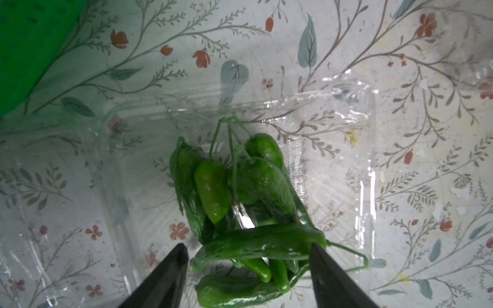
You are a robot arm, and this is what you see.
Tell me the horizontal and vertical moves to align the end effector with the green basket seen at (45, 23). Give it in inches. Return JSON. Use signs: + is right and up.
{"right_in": -5, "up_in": 4}
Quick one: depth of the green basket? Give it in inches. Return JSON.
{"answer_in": 4}
